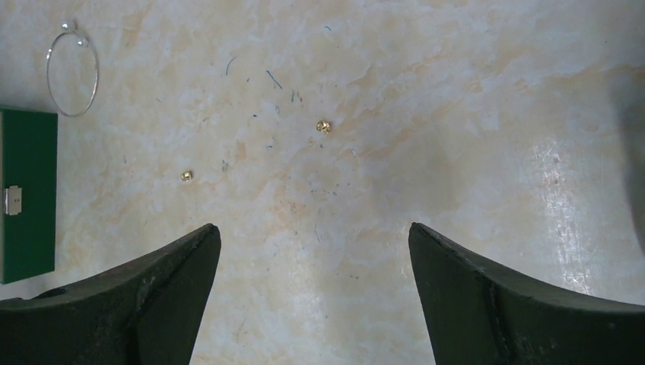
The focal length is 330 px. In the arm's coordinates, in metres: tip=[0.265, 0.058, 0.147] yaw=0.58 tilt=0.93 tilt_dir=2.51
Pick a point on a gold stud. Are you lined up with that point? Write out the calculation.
Gold stud: pixel (323, 127)
Where the gripper would land, going straight down: (385, 206)
Error right in the image ≈ -0.054 m
Error up in the image ≈ 0.068 m
Image right, in the arm's axes = (cos(yaw), sin(yaw)) = (cos(0.58), sin(0.58)) = (0.836, 0.548)
Image up, in the arm's axes = (-sin(yaw), cos(yaw)) = (-0.548, 0.836)
Move = error right × image right + error up × image up = -0.054 × (0.836, 0.548) + 0.068 × (-0.548, 0.836) = (-0.082, 0.027) m
New position = tip + move = (0.265, 0.058) + (-0.082, 0.027) = (0.183, 0.085) m
Distance to move = √((-0.082)² + 0.027²) = 0.086 m
Lined up (within 0.02 m)? 0.086 ≥ 0.02, so no
